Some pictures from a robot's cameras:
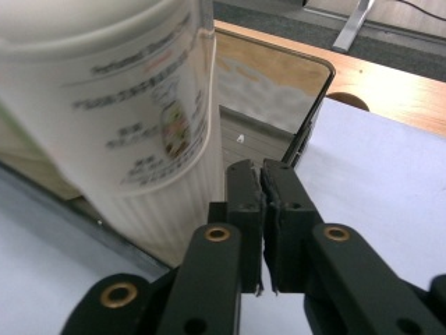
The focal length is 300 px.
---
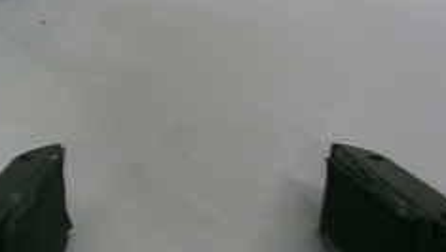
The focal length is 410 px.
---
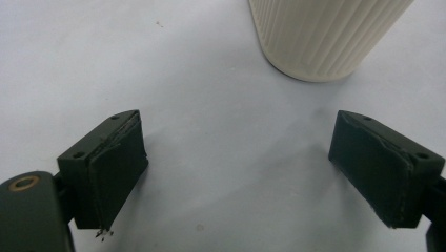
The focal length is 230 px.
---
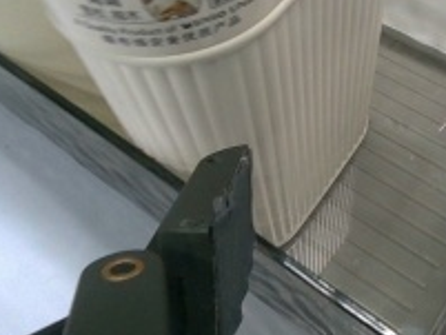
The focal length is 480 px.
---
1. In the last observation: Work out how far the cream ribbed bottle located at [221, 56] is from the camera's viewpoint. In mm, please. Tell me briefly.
About 93 mm.
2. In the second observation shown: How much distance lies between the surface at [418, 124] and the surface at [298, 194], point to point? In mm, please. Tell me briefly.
Around 44 mm.
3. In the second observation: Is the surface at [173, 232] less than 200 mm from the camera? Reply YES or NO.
YES
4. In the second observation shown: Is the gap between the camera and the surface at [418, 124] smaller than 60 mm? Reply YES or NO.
NO
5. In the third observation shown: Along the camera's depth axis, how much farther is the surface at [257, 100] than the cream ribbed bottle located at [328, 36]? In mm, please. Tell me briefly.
22 mm farther.
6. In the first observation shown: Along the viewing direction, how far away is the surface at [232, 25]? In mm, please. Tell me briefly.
Approximately 352 mm.
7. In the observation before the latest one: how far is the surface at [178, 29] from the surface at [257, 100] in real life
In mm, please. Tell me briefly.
~64 mm
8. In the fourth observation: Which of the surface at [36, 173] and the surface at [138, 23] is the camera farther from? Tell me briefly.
Looks like the surface at [36, 173].
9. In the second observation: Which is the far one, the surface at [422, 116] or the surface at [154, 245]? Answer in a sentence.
The more distant is the surface at [422, 116].
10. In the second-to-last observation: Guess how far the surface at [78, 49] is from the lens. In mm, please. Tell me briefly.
128 mm, roughly.
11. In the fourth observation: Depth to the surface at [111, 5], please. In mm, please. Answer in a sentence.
The camera is 81 mm from the surface at [111, 5].
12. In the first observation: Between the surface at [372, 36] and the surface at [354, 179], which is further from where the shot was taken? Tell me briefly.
The surface at [372, 36], by depth.
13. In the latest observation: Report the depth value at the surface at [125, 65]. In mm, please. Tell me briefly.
Maybe 97 mm.
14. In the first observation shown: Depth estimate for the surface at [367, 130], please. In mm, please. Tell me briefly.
Approximately 251 mm.
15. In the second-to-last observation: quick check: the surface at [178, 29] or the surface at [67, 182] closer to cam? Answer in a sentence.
I'd say the surface at [67, 182].
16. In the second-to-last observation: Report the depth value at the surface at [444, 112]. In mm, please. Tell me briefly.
Roughly 113 mm from the viewpoint.
